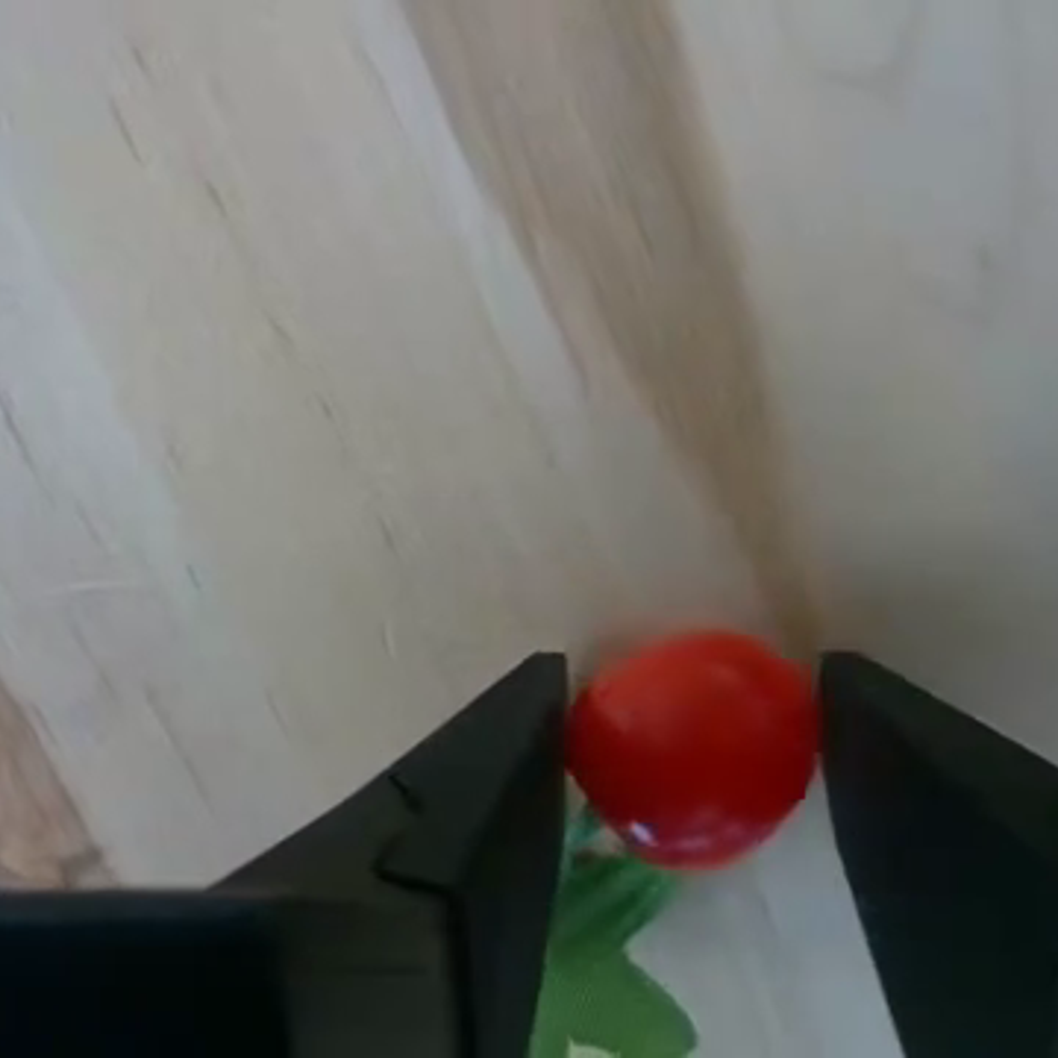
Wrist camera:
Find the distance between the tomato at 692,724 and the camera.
Its depth is about 9.4 cm.
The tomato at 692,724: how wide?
Just about 2.6 cm.
